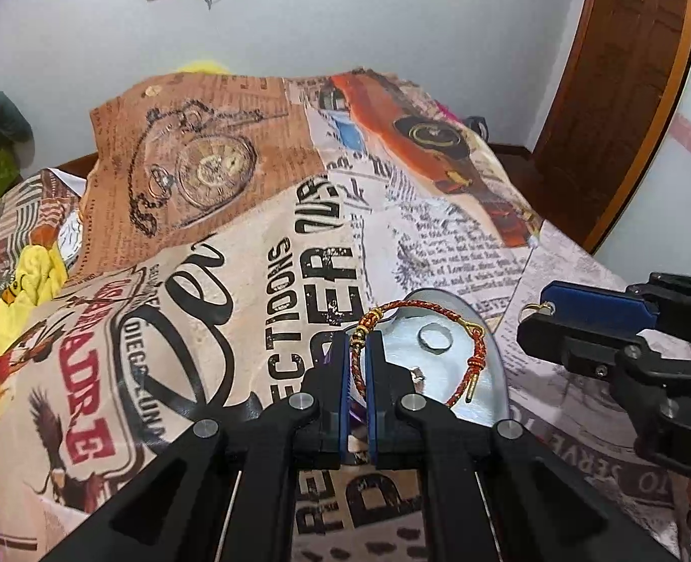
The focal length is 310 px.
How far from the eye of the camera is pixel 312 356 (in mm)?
193

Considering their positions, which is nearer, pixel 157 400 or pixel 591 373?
pixel 591 373

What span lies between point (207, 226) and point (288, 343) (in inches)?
10.37

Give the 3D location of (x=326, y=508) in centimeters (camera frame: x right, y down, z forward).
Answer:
(-1.1, 11.5, 12.6)

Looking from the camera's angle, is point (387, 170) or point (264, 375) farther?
point (387, 170)

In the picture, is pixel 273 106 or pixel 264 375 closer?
pixel 264 375

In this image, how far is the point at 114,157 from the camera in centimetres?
37.0

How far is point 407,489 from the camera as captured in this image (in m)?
0.129

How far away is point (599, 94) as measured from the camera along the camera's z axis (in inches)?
43.48

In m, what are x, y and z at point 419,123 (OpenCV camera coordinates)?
(0.152, -0.329, 0.576)

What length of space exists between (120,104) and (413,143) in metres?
0.559

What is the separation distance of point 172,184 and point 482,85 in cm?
173.0

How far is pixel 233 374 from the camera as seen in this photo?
18.2 centimetres

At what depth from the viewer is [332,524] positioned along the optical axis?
0.118 m

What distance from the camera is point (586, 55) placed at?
1058 mm

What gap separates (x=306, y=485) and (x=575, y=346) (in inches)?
5.61

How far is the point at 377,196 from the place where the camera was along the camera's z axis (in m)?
0.345
